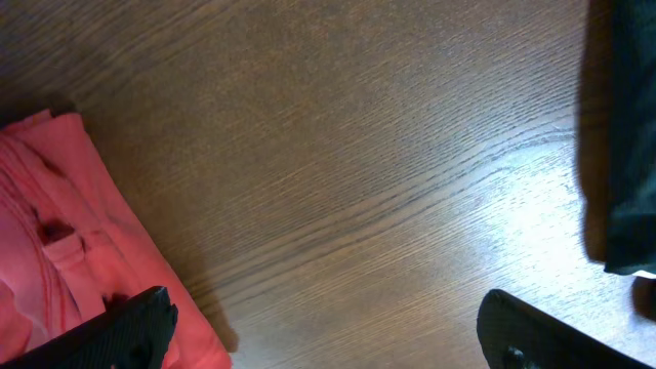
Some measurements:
Q: Estimate depth: the surface at (627,245).
(1) 22.8 centimeters
(2) 7.8 centimeters
(3) 11.1 centimeters
(4) 15.9 centimeters
A: (1)
Q: I want to know how far the surface at (547,111) is from the camera.
(1) 33.7 centimeters
(2) 52.8 centimeters
(3) 21.6 centimeters
A: (3)
Q: Please tell me the depth of the surface at (44,191) as seen from the camera.
(1) 19.6 centimeters
(2) 40.3 centimeters
A: (1)
Q: Is distance camera to the surface at (500,54) smaller than 10 centimeters?
(1) No
(2) Yes
A: (1)
